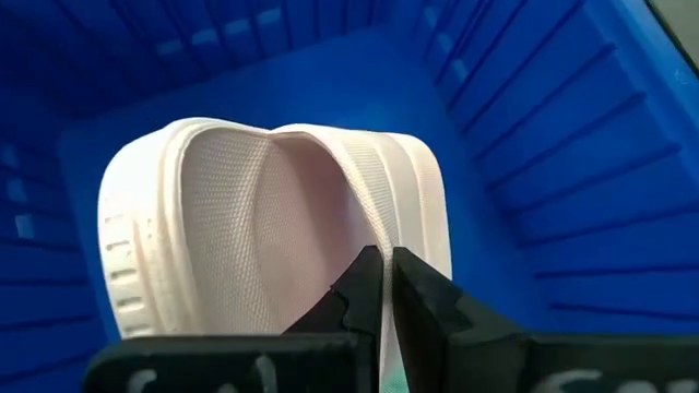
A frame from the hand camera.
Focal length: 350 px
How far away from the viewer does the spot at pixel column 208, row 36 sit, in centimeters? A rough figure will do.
About 33 centimeters

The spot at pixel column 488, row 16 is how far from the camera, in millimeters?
About 277 millimeters

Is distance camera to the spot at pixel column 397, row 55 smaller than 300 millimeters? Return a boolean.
False

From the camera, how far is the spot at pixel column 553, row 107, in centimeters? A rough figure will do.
About 25 centimeters

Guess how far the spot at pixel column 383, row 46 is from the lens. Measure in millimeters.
About 400 millimeters

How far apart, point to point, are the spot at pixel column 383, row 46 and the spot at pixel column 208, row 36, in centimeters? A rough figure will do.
About 19 centimeters

